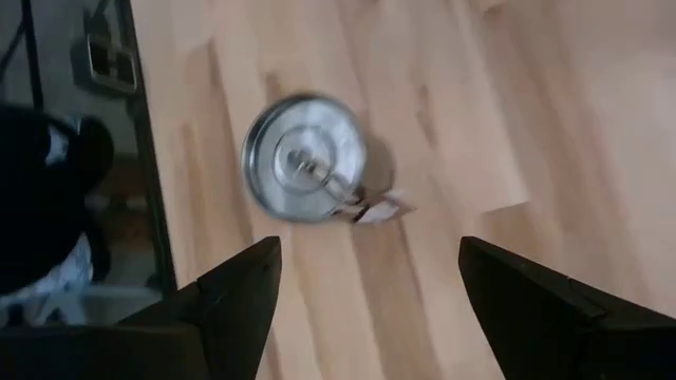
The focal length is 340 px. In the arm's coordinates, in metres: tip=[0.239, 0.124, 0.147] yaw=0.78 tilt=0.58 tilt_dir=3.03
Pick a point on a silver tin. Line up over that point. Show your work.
Silver tin: pixel (308, 163)
Going straight down, the gripper lands at: (439, 232)
Error right in the picture ~ -0.061 m
Error up in the picture ~ 0.042 m
Picture right, in the arm's axes = (cos(yaw), sin(yaw)) = (cos(0.78), sin(0.78)) = (0.711, 0.703)
Picture up, in the arm's axes = (-sin(yaw), cos(yaw)) = (-0.703, 0.711)
Move = error right * picture right + error up * picture up = -0.061 * (0.711, 0.703) + 0.042 * (-0.703, 0.711) = (-0.073, -0.013) m
Goal = tip + move = (0.239, 0.124) + (-0.073, -0.013) = (0.166, 0.111) m
Distance to move = sqrt((-0.073)**2 + (-0.013)**2) = 0.074 m
Lined up before moving (within 0.02 m)? 0.074 >= 0.02, so no
